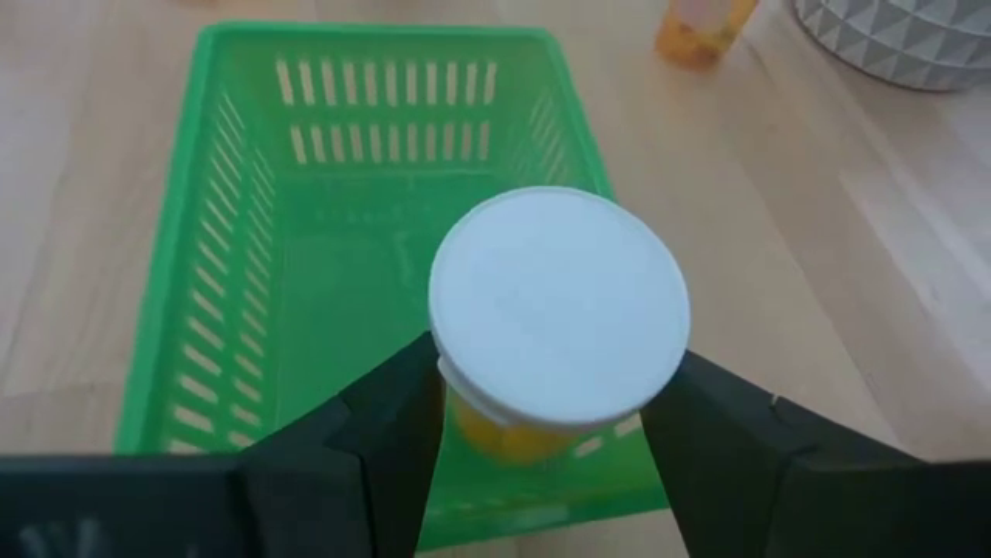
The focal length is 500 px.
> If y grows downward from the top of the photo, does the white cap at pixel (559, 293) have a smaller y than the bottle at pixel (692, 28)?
no
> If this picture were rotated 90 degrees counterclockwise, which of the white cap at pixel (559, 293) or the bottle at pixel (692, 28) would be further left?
the bottle
